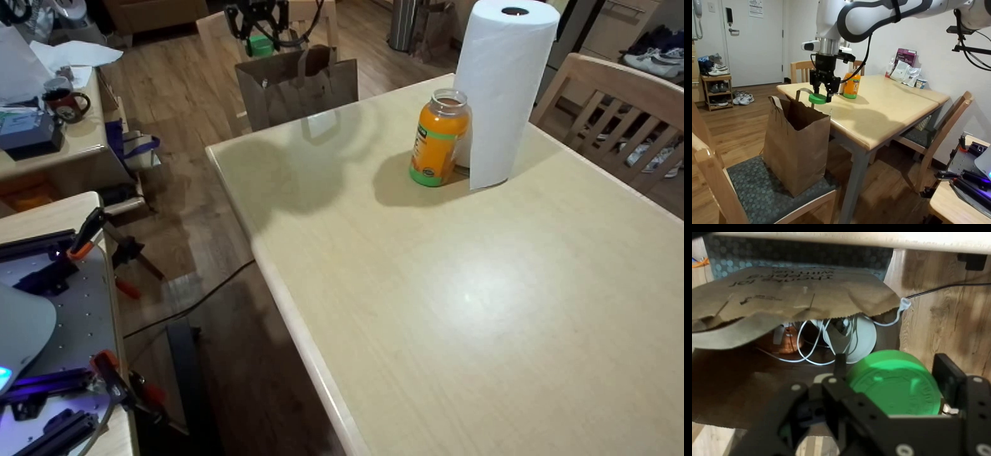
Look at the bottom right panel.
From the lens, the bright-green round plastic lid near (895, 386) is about 5.7 inches away.
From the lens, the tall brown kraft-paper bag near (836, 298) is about 10.2 inches away.
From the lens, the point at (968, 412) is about 3.5 inches away.
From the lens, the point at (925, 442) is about 3.2 inches away.
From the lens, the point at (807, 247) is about 21.3 inches away.
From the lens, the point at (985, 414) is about 3.5 inches away.
